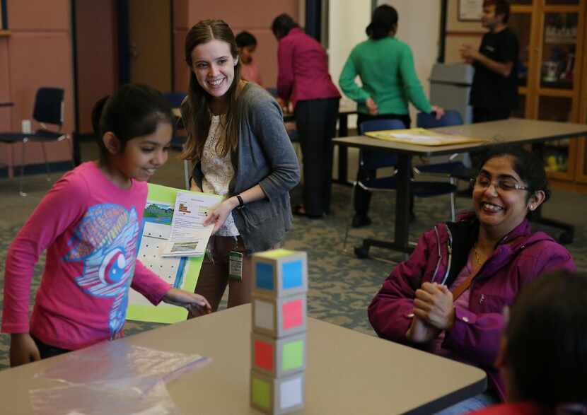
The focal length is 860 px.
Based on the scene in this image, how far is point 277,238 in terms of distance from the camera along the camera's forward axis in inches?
110

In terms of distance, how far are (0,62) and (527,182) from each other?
6.38 metres

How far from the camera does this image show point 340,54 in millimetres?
11180

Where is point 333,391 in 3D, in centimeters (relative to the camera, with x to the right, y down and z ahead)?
(8, 37, 173)

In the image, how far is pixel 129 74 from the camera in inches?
417

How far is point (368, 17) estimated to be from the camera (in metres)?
11.2

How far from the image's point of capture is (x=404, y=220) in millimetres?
5312

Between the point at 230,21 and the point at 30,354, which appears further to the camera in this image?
the point at 230,21

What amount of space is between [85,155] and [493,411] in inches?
334

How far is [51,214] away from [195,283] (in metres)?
0.66

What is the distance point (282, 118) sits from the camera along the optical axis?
2762mm

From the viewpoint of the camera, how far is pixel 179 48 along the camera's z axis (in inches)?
377

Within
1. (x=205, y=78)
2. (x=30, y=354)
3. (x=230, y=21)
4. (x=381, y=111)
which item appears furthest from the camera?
(x=230, y=21)

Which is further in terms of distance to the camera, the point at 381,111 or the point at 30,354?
the point at 381,111

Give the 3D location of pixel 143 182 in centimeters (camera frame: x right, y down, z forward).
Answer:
(-37, -6, 212)

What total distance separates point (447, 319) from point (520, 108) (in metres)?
6.40

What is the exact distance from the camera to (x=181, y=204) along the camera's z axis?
2531 millimetres

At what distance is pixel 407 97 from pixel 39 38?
3.78 m

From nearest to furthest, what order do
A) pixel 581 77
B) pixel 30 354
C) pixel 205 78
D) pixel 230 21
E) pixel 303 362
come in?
pixel 303 362 < pixel 30 354 < pixel 205 78 < pixel 581 77 < pixel 230 21

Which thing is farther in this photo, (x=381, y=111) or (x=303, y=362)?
(x=381, y=111)

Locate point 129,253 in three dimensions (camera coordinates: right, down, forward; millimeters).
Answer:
(-395, 111, 2084)

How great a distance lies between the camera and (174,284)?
2.48m

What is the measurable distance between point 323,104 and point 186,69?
11.3ft
